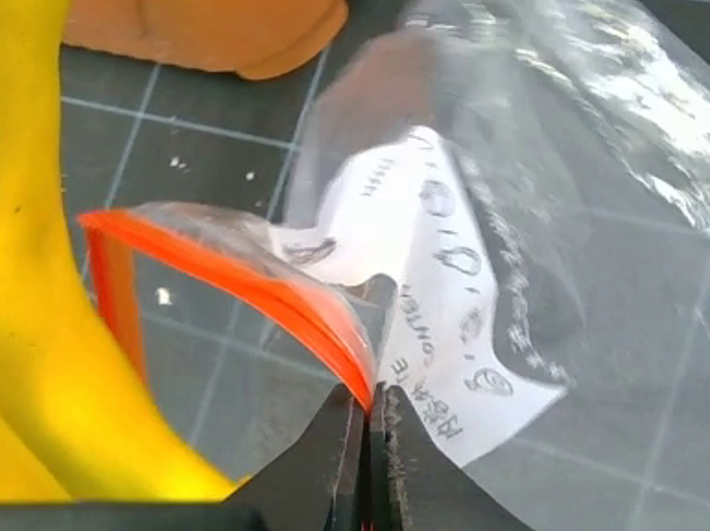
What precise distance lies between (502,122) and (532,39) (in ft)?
0.144

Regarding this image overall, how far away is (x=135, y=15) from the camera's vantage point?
327 millimetres

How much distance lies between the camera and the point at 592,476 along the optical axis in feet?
0.977

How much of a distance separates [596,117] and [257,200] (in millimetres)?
175

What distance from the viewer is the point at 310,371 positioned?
1.164ft

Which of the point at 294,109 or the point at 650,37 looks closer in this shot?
the point at 650,37

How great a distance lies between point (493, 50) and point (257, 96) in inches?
5.09

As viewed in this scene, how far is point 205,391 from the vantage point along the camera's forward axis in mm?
372

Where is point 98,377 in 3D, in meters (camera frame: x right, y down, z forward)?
(-0.048, 0.021, 0.136)

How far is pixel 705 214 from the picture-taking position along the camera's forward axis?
0.308m

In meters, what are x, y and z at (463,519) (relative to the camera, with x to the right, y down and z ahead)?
(0.012, 0.028, 0.077)

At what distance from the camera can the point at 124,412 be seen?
0.141 metres

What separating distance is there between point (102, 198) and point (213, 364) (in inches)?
4.93

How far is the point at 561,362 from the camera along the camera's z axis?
1.033 ft

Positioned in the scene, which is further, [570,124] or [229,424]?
[229,424]

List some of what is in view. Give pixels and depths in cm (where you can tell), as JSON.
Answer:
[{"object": "red-orange zipper", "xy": [231, 270]}, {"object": "bag", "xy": [655, 244], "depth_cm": 31.3}]

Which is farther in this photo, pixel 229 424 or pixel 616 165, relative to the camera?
pixel 229 424

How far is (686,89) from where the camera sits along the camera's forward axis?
1.048ft
